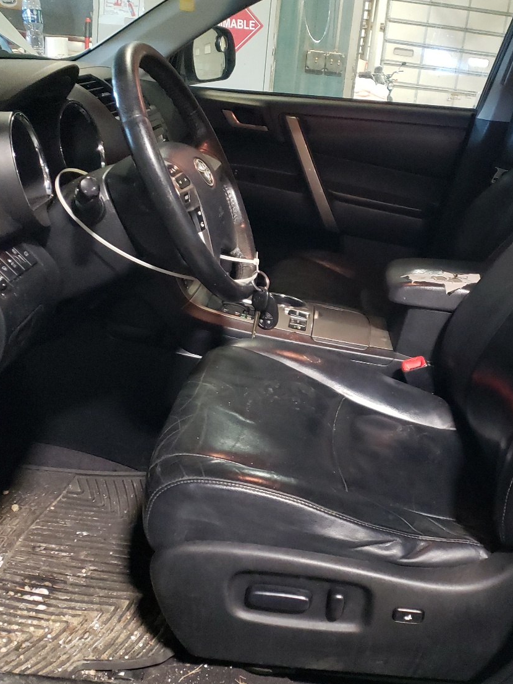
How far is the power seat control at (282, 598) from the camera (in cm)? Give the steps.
Edge pixels: (245, 594), (310, 603)
True span ≈ 8.3 cm
Span in the image = √((310 − 245)² + (603 − 594)²) = 66 px
Focal length ≈ 740 px
Depth = focal length × true span ÷ span in the image = 740 × 8.3 ÷ 66 = 93.1 cm
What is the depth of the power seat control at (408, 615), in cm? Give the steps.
Edge pixels: (392, 614), (424, 617)
True span ≈ 4.1 cm
Span in the image = √((424 − 392)² + (617 − 614)²) = 32 px
Depth = focal length × true span ÷ span in the image = 740 × 4.1 ÷ 32 = 94.8 cm
